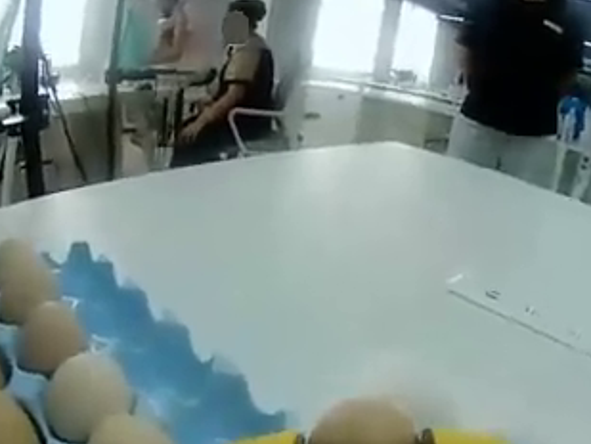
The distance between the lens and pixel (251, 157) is 0.705 metres.
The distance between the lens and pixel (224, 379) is 0.184 metres.
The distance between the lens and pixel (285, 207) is 0.489 metres.
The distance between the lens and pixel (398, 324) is 0.283 metres.
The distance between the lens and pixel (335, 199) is 0.536 metres.
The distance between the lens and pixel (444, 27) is 5.417 metres.
